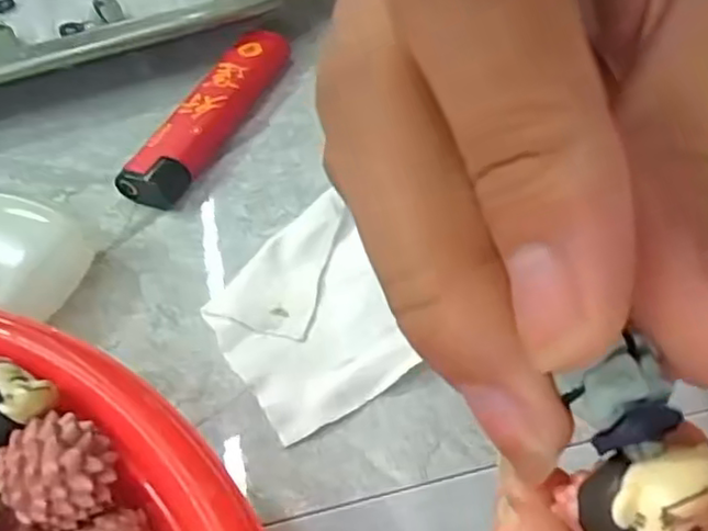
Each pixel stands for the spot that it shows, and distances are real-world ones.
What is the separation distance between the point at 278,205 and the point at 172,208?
0.032m

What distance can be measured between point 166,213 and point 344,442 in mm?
91

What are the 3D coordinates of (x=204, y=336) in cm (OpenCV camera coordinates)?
(-3.7, 1.8, 17.7)

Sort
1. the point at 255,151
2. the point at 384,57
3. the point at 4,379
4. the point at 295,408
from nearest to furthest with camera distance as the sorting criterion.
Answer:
the point at 384,57
the point at 4,379
the point at 295,408
the point at 255,151

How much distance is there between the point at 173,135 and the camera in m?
0.212

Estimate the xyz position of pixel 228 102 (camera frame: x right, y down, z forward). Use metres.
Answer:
(-0.039, -0.051, 0.224)

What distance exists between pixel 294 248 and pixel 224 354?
34 millimetres

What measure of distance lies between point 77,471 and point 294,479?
0.046 m

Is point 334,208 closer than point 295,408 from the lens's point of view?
No

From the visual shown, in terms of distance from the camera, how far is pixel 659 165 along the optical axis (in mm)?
77

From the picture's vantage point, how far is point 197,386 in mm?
168

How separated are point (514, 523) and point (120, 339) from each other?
0.433ft

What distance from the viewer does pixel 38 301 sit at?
7.16 inches

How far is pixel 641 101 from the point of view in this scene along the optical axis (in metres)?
0.087

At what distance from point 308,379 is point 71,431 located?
0.055 metres

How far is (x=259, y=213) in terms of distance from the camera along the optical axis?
204 mm

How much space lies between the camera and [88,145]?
23.0 centimetres

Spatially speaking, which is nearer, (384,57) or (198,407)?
(384,57)

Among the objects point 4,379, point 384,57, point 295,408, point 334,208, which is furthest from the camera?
point 334,208

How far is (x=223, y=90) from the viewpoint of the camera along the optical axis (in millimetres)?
225

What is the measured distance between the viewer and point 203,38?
0.247m

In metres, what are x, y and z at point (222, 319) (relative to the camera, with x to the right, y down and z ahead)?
(-0.033, 0.013, 0.176)

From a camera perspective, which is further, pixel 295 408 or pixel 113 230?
pixel 113 230
